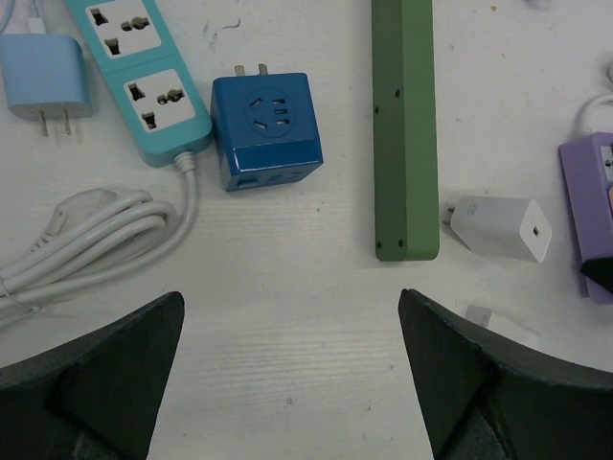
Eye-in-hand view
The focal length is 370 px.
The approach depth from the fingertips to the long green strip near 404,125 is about 15.4cm.
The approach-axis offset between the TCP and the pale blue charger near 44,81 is 13.3cm.
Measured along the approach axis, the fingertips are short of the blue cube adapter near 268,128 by 11.4cm.
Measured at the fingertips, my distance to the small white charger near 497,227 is 19.0cm.
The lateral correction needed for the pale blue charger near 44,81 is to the left.
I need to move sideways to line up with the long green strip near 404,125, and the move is 7.5cm right.
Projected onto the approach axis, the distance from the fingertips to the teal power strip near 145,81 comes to 14.3cm.
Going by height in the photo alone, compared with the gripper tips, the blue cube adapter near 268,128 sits higher.
